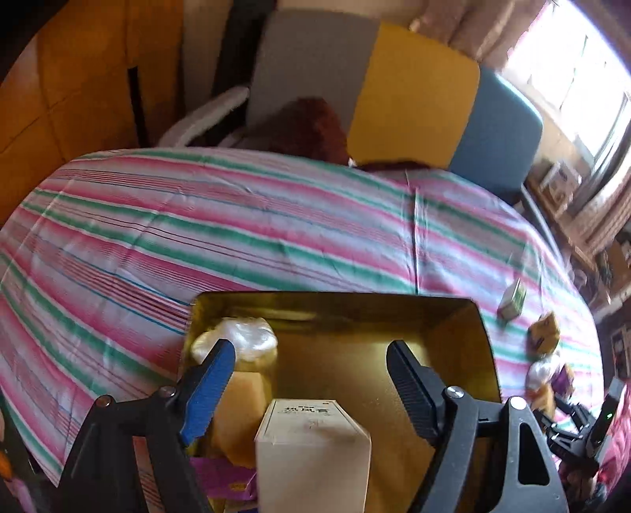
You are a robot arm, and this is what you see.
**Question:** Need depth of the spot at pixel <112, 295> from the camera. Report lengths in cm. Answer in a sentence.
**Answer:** In camera coordinates, the spot at pixel <112, 295> has a depth of 20.9cm.

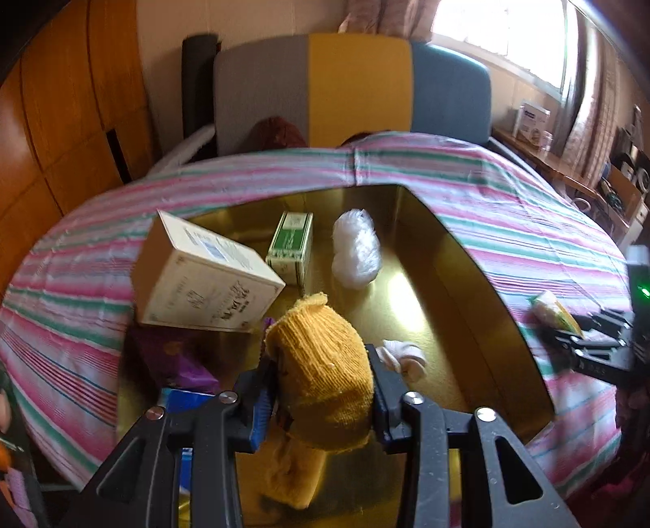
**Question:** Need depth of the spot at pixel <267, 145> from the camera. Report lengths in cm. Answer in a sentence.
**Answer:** In camera coordinates, the spot at pixel <267, 145> has a depth of 74.3cm.

